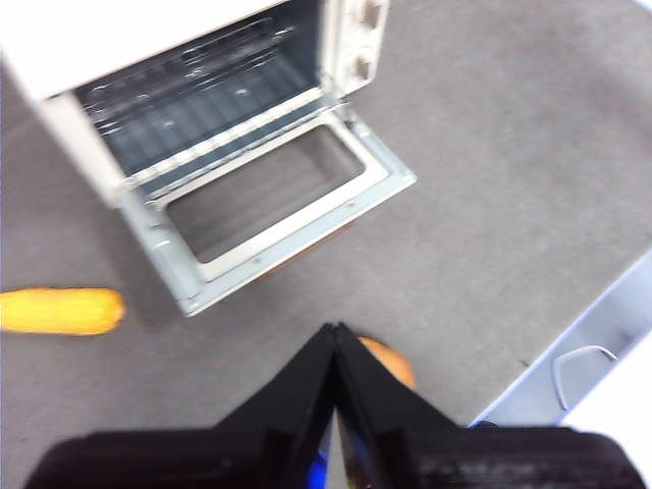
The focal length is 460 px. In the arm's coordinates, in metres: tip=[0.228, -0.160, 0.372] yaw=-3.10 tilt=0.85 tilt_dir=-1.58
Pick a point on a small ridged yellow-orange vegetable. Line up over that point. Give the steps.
Small ridged yellow-orange vegetable: at (51, 311)
Spot straight below the gripper: (312, 457)
Error right in the image ~ -0.255 m
Error up in the image ~ 0.126 m
Image right, in the arm's axes = (cos(yaw), sin(yaw)) = (cos(-3.10), sin(-3.10)) = (-0.999, -0.042)
Image up, in the arm's axes = (-sin(yaw), cos(yaw)) = (0.042, -0.999)
Move = error right * image right + error up * image up = -0.255 * (-0.999, -0.042) + 0.126 * (0.042, -0.999) = (0.260, -0.115) m
Target = tip + move = (0.228, -0.160) + (0.260, -0.115) = (0.488, -0.275) m
Distance to move = sqrt(0.260**2 + (-0.115)**2) = 0.284 m
Lined up before the move (within 0.02 m)? 0.284 >= 0.02, so no
